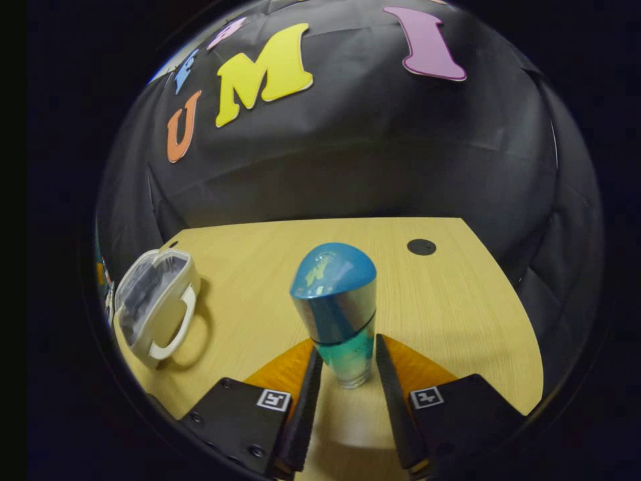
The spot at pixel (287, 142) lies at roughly 0.554m from the camera.
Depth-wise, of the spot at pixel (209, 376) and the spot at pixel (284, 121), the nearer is the spot at pixel (209, 376).
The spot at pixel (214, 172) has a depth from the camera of 0.652m.
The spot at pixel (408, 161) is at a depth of 0.507m.
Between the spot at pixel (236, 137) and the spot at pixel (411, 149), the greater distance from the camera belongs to the spot at pixel (236, 137).
